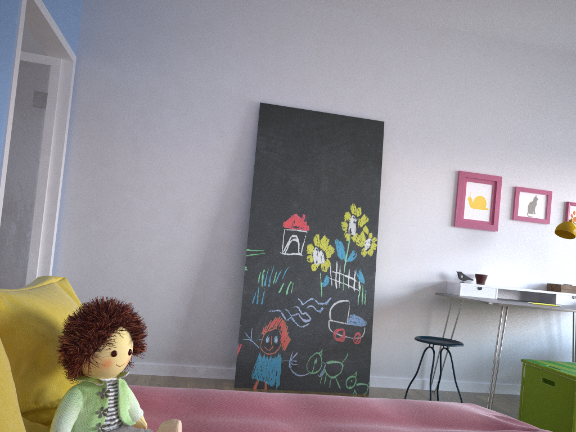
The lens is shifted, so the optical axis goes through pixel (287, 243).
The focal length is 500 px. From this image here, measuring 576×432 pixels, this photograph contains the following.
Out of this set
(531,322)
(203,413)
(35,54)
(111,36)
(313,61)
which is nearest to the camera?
(203,413)

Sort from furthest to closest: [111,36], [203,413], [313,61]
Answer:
[313,61], [111,36], [203,413]

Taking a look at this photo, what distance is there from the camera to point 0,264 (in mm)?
3206

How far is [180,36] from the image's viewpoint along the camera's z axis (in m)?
3.56

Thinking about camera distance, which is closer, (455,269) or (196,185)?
(196,185)

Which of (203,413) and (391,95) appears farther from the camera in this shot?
(391,95)

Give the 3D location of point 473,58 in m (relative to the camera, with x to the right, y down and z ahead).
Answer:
(1.48, -1.47, 3.97)

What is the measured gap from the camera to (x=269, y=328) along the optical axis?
3.45m

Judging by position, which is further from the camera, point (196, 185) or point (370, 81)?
point (370, 81)

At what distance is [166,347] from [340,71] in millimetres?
2409

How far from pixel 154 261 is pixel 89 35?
163 cm

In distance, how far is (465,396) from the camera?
3.74 m

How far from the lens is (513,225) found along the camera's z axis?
158 inches

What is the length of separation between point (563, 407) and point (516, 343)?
1278 mm

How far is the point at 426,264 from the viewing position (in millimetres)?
3870

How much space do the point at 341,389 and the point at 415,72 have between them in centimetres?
247

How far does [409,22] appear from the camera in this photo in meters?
3.87

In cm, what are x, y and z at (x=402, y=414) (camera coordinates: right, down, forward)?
(35, 52, 151)

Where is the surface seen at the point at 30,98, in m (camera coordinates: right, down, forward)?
(-1.68, -0.95, 3.26)

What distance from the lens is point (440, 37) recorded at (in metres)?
3.92

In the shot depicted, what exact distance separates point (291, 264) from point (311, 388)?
0.88m

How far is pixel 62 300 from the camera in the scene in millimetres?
1226

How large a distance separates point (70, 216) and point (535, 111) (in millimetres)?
3673
